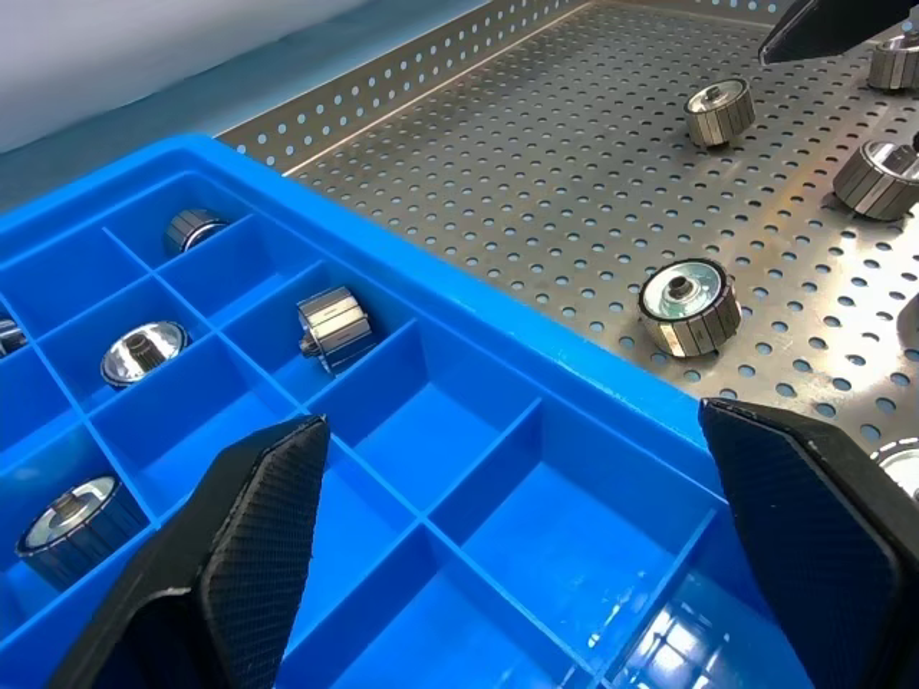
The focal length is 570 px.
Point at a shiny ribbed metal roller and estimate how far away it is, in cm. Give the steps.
Pixel: (687, 302)
Opposite edges: (642, 321), (734, 295)
Span in pixels = sqrt((734 - 642)^2 + (321 - 295)^2) = 96 px
Physical span: about 3.9 cm
Depth = focal length * physical span / span in pixels = 570 * 3.9 / 96 = 23.2 cm
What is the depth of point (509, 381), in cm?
18.5
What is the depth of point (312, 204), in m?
0.231
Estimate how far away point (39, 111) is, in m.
0.428
